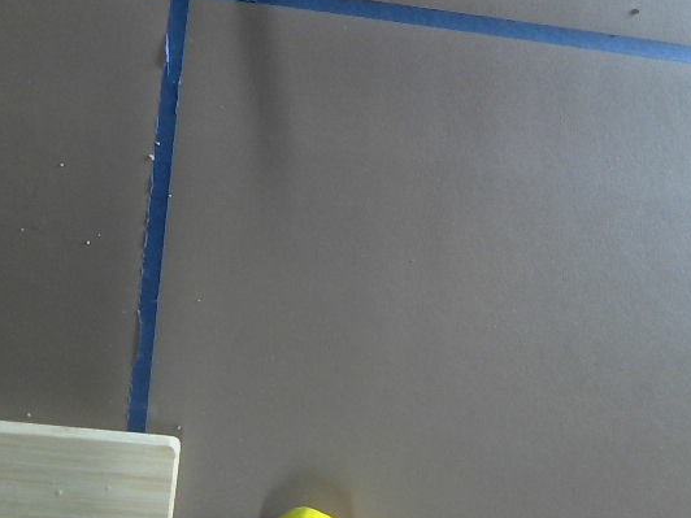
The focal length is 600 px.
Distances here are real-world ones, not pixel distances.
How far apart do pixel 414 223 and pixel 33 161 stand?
0.684ft

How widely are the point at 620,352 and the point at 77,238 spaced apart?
1.030ft

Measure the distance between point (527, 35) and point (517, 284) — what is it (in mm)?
144

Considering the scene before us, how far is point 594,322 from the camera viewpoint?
14.03 inches

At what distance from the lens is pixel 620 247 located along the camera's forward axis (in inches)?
14.05

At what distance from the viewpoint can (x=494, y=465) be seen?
351 millimetres

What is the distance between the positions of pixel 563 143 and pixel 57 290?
0.962 feet

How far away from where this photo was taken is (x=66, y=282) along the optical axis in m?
0.316

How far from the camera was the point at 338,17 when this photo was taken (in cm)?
33.0

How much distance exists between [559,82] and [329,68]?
0.134 metres

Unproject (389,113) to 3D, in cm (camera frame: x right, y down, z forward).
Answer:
(2.4, -8.2, 33.6)

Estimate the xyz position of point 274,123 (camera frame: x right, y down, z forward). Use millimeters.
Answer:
(-39, -74, 327)

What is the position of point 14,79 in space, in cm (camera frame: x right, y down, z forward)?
(-17.4, -9.4, 30.9)

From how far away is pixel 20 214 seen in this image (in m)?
0.312

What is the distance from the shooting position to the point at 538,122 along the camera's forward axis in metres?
0.347

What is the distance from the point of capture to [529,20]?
1.131 ft

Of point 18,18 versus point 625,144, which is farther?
point 625,144

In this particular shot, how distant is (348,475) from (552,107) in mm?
240

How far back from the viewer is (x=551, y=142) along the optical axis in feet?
1.145

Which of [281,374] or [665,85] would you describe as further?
[665,85]

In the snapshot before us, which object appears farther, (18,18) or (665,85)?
(665,85)
